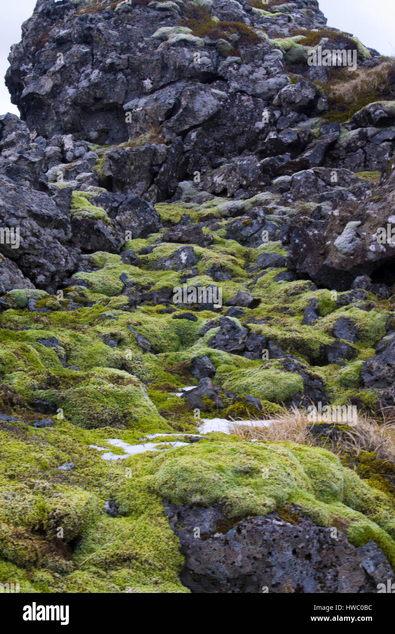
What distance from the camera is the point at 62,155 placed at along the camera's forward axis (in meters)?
30.3

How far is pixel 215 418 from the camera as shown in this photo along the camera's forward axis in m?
9.18

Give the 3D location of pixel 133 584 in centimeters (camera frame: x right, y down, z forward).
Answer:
(-61, 253, 438)

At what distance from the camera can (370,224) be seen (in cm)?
1498

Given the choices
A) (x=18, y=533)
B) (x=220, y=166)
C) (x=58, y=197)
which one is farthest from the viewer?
(x=220, y=166)

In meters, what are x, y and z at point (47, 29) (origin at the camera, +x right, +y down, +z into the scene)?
(-12.71, -24.36, 39.34)

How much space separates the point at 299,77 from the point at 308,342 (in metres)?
24.7

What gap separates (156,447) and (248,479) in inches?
76.9

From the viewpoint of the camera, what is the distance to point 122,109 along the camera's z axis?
32250mm

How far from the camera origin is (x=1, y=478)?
5117 mm

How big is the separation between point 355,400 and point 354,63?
31052mm

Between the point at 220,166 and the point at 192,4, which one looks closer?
the point at 220,166

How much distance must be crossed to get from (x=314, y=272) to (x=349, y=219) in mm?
2266

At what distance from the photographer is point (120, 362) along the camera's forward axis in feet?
35.2

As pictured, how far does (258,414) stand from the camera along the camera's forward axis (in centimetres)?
918

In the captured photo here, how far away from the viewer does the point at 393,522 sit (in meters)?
5.79

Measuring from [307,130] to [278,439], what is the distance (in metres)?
23.1

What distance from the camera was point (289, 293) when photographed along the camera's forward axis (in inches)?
619

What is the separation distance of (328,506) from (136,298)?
36.8ft

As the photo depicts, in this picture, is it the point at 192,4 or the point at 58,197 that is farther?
the point at 192,4

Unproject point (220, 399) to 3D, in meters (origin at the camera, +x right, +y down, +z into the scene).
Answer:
(0.49, 1.75, 9.82)

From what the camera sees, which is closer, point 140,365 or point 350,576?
point 350,576

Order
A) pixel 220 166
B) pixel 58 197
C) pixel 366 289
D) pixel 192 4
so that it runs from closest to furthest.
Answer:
pixel 366 289, pixel 58 197, pixel 220 166, pixel 192 4
